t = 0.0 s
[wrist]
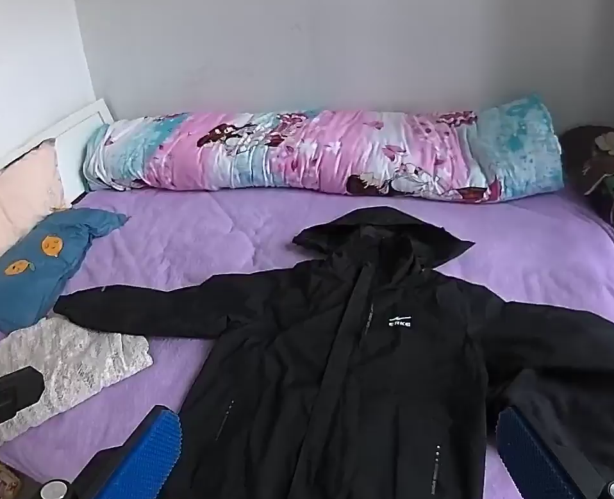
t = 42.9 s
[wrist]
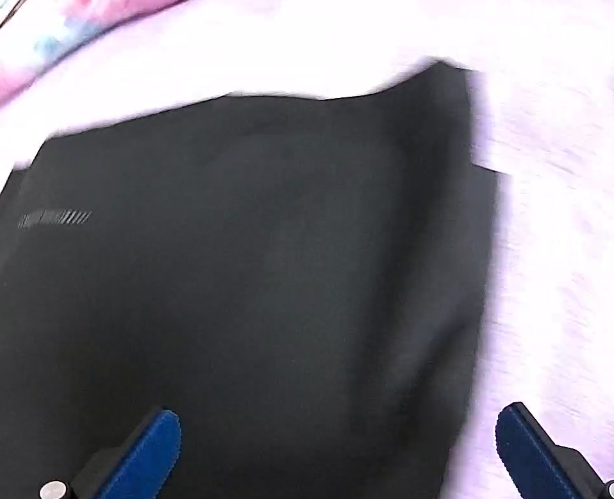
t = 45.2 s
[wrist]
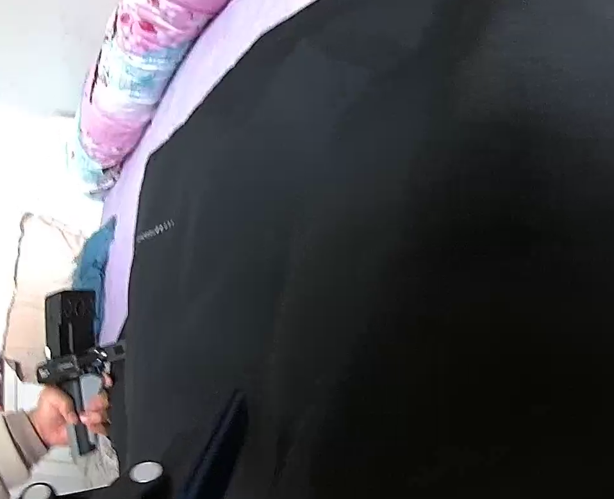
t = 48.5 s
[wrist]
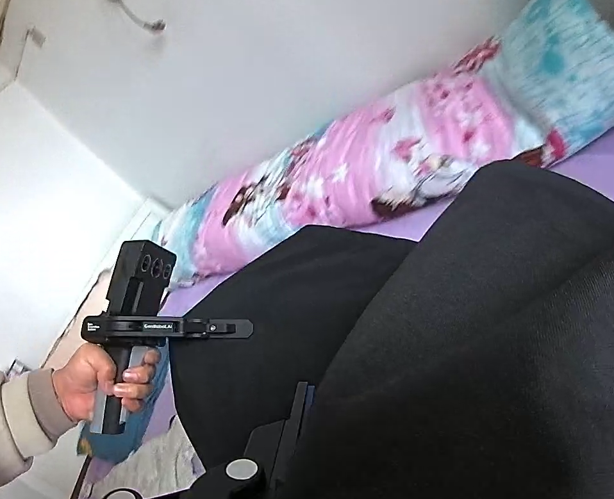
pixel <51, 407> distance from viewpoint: 0.36 meters.
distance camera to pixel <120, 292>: 0.41 meters.
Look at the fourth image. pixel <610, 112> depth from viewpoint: 0.54 meters.
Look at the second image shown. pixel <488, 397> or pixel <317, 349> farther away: Pixel <317, 349>.
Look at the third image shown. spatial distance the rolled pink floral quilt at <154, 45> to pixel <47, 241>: 0.99 meters.
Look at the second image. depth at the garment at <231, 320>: 0.19 meters.
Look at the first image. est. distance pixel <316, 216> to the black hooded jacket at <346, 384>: 0.66 meters.
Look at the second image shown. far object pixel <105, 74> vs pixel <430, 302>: Pixel <105, 74>.
